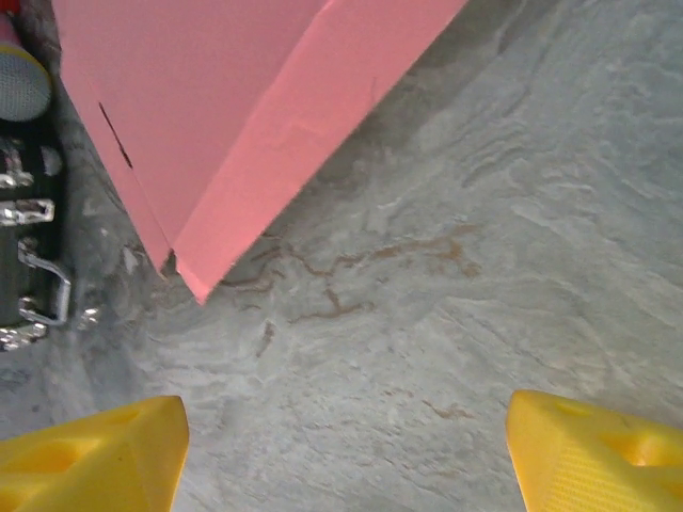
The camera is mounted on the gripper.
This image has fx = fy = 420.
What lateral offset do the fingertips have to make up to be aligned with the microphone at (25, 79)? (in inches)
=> 8.9 left
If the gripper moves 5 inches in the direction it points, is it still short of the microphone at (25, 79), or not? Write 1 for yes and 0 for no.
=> 1
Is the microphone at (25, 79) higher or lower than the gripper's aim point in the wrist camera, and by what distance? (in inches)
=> 2.4 up
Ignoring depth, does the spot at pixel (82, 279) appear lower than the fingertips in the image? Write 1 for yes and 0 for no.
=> 0
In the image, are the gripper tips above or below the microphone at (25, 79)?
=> below
